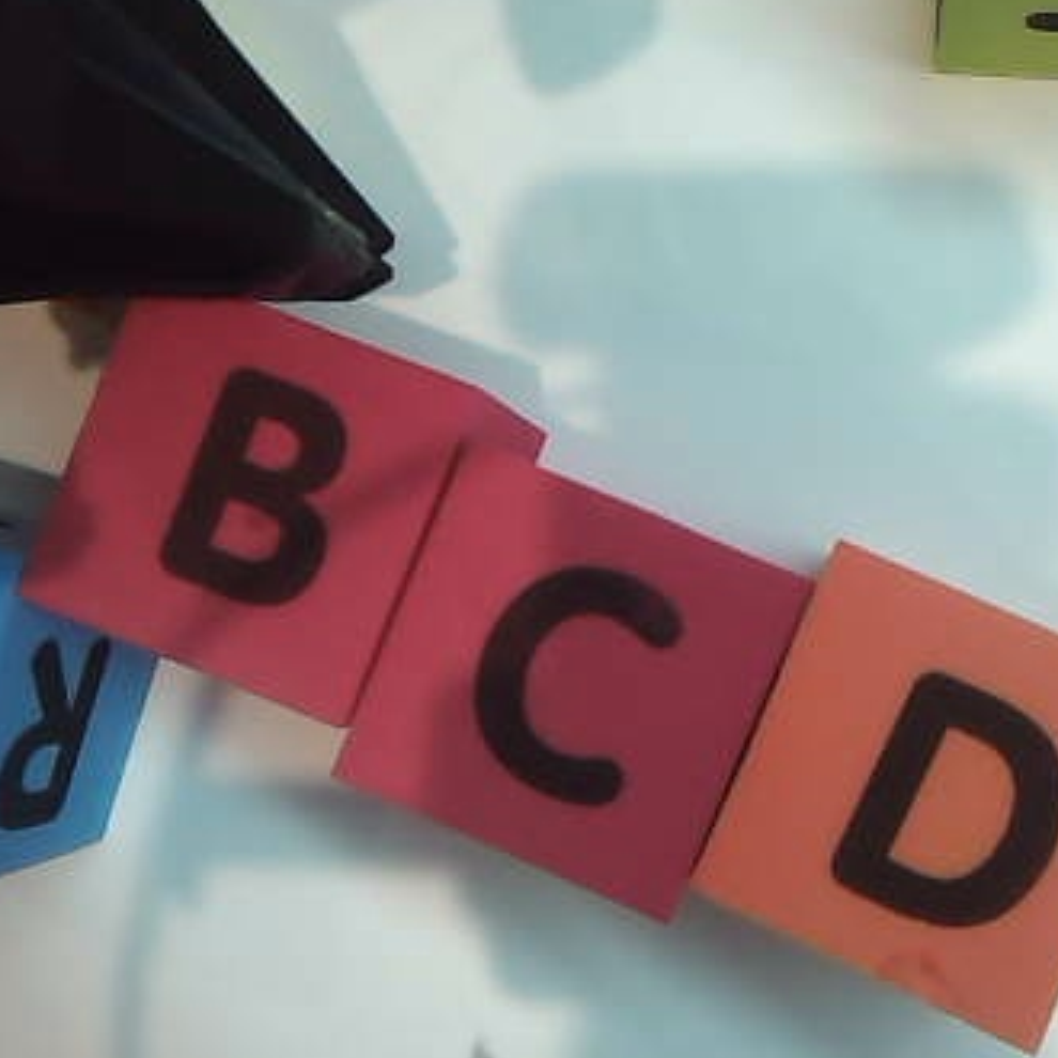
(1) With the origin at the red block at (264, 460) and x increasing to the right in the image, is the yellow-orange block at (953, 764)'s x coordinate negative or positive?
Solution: Positive.
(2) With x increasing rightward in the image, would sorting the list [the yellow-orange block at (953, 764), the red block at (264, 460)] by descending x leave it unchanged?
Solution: Yes.
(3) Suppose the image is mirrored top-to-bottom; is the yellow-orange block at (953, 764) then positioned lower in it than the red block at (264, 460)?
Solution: No.
